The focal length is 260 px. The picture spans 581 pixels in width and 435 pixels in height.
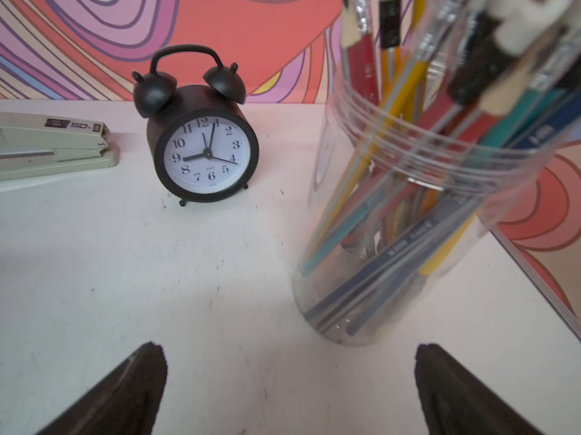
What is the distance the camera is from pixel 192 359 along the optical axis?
168mm

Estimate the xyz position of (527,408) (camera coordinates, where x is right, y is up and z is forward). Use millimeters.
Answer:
(150, -113, 166)

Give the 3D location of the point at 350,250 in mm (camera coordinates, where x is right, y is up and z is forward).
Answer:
(30, -15, 131)

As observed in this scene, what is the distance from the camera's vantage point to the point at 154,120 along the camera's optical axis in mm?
202

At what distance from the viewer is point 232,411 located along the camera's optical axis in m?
0.153

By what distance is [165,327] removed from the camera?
179mm

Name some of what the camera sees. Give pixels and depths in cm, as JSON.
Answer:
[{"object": "beige stapler", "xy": [24, 143], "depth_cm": 23.4}, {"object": "black twin-bell alarm clock", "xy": [206, 139], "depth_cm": 21.0}]

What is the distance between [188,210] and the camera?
24.6 centimetres

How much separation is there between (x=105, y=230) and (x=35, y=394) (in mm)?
111

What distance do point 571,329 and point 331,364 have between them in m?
0.202

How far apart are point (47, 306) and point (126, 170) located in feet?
0.449

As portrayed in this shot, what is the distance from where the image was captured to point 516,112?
0.068 metres

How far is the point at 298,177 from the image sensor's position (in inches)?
11.35

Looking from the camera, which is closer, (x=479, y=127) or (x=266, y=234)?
(x=479, y=127)

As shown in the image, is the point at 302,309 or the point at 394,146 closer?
the point at 394,146

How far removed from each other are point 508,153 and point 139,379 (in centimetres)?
12.7

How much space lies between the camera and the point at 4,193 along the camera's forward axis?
0.240 m
